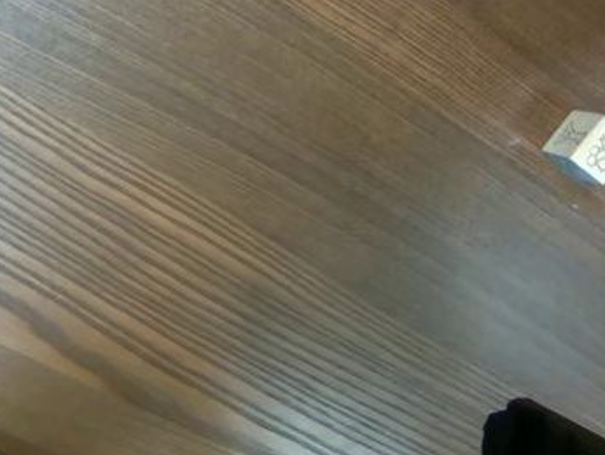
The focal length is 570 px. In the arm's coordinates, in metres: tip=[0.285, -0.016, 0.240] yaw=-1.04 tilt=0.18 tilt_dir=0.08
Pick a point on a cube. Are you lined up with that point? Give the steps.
Cube: pixel (591, 146)
Going straight down, the gripper lands at: (195, 160)
Error right in the image ≈ 0.227 m
Error up in the image ≈ 0.013 m
Image right, in the arm's axes = (cos(yaw), sin(yaw)) = (cos(-1.04), sin(-1.04)) = (0.506, -0.862)
Image up, in the arm's axes = (-sin(yaw), cos(yaw)) = (0.862, 0.506)
Move = error right * image right + error up * image up = 0.227 * (0.506, -0.862) + 0.013 * (0.862, 0.506) = (0.126, -0.189) m
Goal = tip + move = (0.285, -0.016) + (0.126, -0.189) = (0.411, -0.205) m
Length of the move = sqrt(0.126^2 + (-0.189)^2) = 0.227 m
Lined up (within 0.02 m)? 0.227 >= 0.02, so no
